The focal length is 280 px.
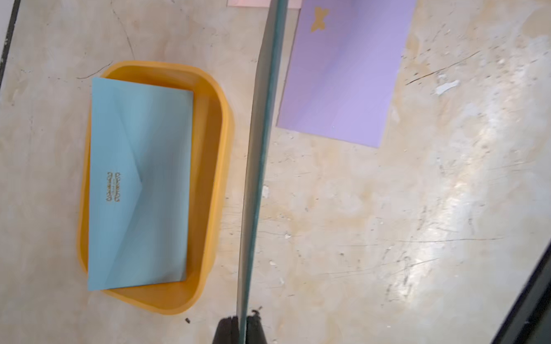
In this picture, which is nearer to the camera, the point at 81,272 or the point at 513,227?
the point at 513,227

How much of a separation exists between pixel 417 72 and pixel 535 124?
0.110 meters

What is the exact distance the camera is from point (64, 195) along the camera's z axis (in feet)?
1.194

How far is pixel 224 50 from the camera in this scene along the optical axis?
0.329 meters

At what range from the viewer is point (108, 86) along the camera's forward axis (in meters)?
0.274

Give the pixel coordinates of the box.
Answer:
[214,181]

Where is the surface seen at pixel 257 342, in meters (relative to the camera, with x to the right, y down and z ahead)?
(-0.006, 0.046, 0.079)

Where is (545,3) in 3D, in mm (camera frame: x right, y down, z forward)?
(237, -141, 289)

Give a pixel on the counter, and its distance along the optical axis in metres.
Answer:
[371, 241], 0.315 metres

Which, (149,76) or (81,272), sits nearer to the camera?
(149,76)

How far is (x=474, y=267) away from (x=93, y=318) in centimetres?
47.6

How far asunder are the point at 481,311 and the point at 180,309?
30.1 centimetres

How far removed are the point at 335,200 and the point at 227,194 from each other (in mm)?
125

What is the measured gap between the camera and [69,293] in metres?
0.368

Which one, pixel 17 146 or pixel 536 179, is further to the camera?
pixel 17 146

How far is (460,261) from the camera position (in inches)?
12.00

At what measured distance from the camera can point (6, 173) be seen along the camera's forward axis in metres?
0.377

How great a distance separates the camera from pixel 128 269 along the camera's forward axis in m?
0.292

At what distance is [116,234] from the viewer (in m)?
0.283
